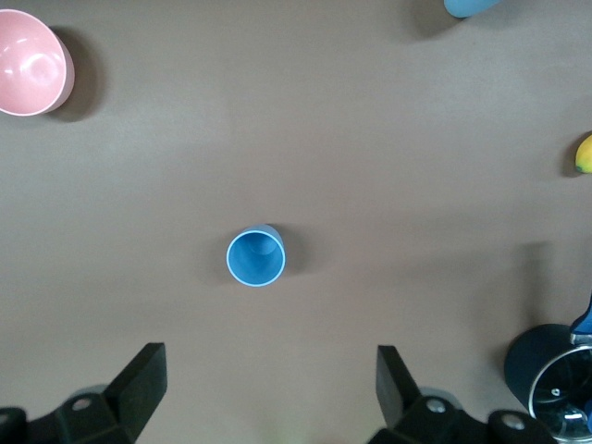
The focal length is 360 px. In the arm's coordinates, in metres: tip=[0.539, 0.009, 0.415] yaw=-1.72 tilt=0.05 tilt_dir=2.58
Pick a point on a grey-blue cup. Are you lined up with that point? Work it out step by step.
Grey-blue cup: pixel (255, 254)
Going straight down, the gripper lands at: (294, 218)
Gap right in the image ≈ -0.063 m
Gap up in the image ≈ -0.058 m
Image right, in the arm's axes = (cos(yaw), sin(yaw)) = (cos(-1.72), sin(-1.72)) = (-0.149, -0.989)
Image up, in the arm's axes = (-sin(yaw), cos(yaw)) = (0.989, -0.149)
Move = gap right × image right + gap up × image up = -0.063 × (-0.149, -0.989) + (-0.058) × (0.989, -0.149) = (-0.048, 0.071) m
Goal = tip + move = (0.539, 0.009) + (-0.048, 0.071) = (0.491, 0.080) m
Distance to move = √((-0.048)² + 0.071²) = 0.086 m
Lined up (within 0.02 m)? 0.086 ≥ 0.02, so no
